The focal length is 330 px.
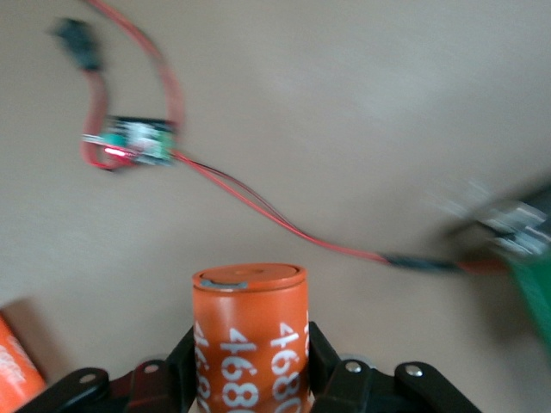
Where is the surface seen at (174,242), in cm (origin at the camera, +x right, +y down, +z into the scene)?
(-8.6, 2.7, 27.8)

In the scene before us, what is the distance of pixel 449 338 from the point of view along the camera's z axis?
27.5 cm

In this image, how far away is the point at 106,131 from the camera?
0.27 meters

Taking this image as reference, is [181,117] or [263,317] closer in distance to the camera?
[263,317]

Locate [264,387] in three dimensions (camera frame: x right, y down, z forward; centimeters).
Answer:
(-0.5, 6.2, 11.6)

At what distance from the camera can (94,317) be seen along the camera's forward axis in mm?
289

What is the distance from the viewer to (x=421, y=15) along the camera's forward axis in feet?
0.81

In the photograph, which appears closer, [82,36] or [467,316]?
[82,36]

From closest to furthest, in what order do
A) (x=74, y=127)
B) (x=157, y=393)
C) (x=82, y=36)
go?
(x=157, y=393), (x=82, y=36), (x=74, y=127)

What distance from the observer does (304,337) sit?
0.13m

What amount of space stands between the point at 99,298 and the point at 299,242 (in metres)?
0.18

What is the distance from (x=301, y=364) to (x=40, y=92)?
291 millimetres

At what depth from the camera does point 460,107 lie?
255 millimetres

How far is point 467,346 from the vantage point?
0.903ft

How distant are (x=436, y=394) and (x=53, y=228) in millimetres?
303

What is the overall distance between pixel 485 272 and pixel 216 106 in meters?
0.25

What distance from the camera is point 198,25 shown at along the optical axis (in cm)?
25.7

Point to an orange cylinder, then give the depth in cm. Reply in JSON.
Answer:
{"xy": [250, 331], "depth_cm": 11.5}
